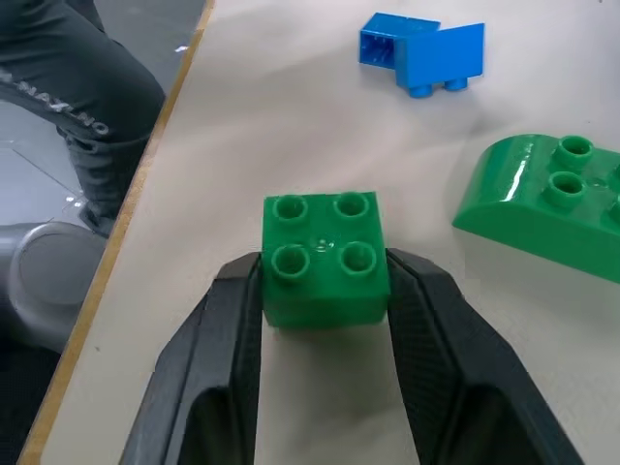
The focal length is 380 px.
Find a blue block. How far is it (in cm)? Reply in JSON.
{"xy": [447, 57], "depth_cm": 14.9}
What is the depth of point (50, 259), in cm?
26.5
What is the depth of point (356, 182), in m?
0.135
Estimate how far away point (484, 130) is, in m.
0.145
